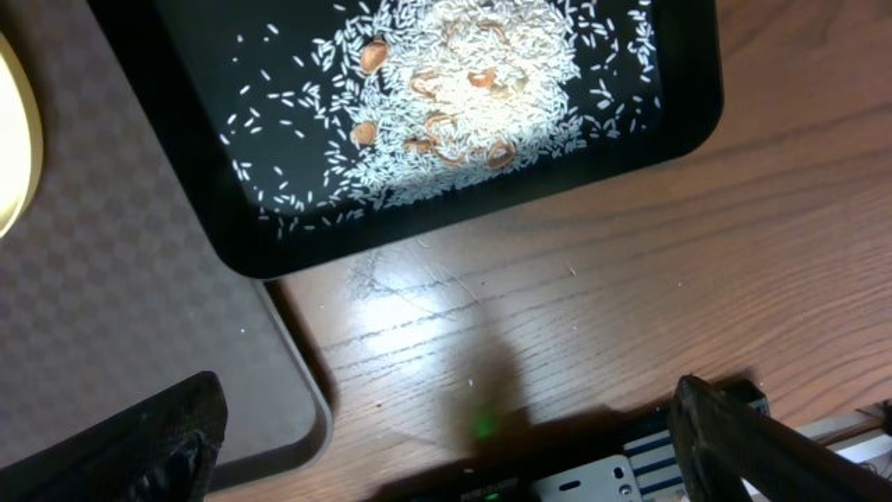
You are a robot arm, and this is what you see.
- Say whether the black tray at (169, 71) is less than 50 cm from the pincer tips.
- yes
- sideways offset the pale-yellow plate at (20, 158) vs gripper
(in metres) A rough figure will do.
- left by 0.24 m
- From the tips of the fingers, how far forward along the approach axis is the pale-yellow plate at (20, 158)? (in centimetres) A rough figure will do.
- 18 cm
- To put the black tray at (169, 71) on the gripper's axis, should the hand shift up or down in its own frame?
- up
